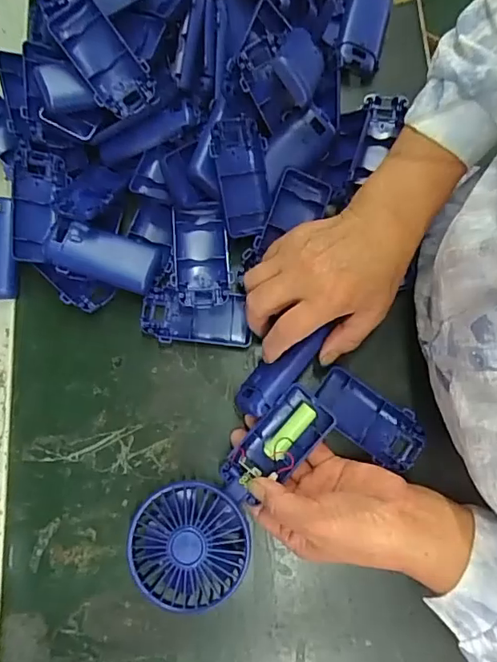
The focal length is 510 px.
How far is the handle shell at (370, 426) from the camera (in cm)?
42.2
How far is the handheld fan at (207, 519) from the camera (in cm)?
38.7
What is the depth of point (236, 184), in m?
0.417
